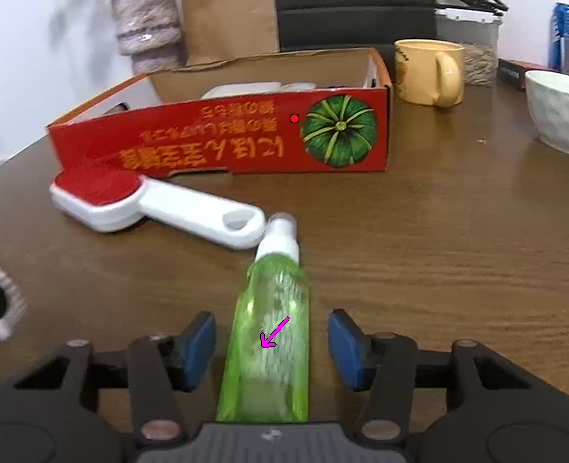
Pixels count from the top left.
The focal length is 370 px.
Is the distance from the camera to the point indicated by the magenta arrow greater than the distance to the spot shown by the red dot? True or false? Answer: False
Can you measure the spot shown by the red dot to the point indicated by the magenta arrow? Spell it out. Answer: Two hundred two millimetres
